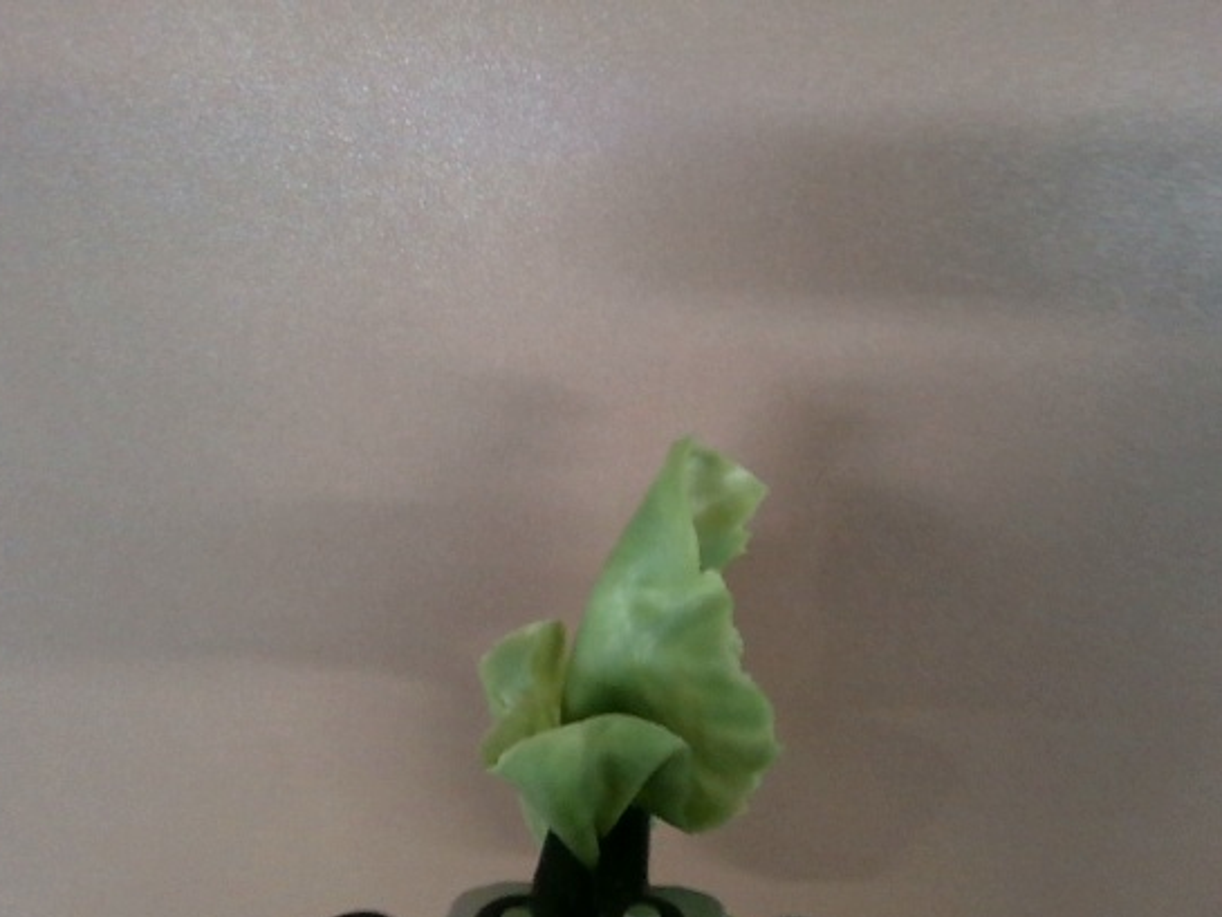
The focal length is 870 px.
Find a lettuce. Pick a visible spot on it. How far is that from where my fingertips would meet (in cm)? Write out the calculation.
Where the fingertips would meet: at (600, 876), depth ≈ 16.4 cm
Lettuce: at (644, 716), depth ≈ 13.5 cm
Ahead = object depth - fingertip depth = 13.5 - 16.4 = -2.9 cm
Right of the fingertips ≈ 0.9 cm
Down from the fingertips ≈ -3.6 cm
Distance = √(ahead² + right² + down²) = √((-2.9)² + 0.9² + (-3.6)²) = 4.7 cm
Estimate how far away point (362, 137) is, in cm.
18.6
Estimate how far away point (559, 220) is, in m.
0.19
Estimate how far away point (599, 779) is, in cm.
13.2
